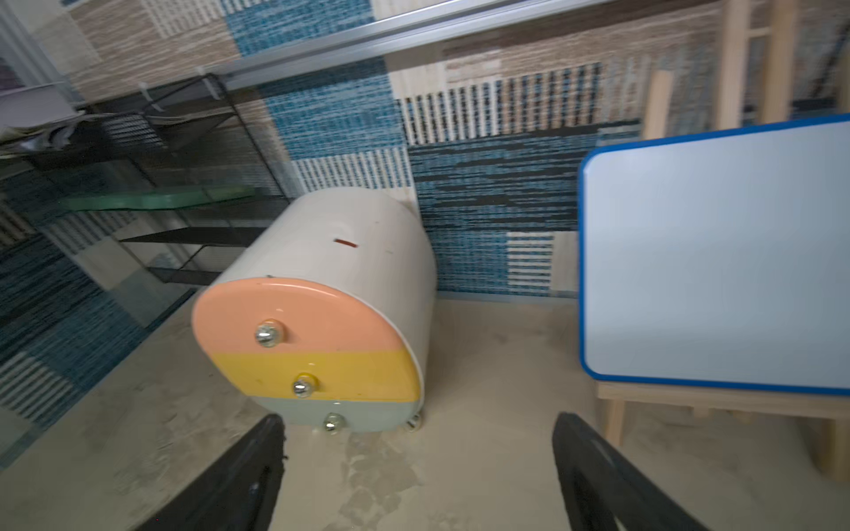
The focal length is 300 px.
* **the small gold knobs near 269,334 along-axis offset from fingertips:** 145 mm
* **hand lateral shift for the small gold knobs near 269,334:** 134 mm left
